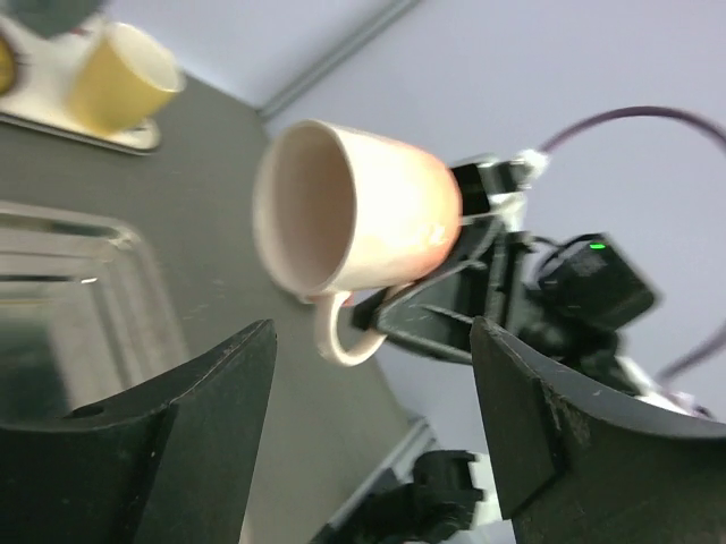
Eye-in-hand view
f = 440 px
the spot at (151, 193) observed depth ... 21 inches
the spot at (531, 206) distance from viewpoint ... 30 inches
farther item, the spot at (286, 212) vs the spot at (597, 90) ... the spot at (597, 90)
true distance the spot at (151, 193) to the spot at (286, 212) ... 14 inches
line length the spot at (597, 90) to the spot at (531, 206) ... 8 inches
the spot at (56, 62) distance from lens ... 19 inches
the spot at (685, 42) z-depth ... 27 inches
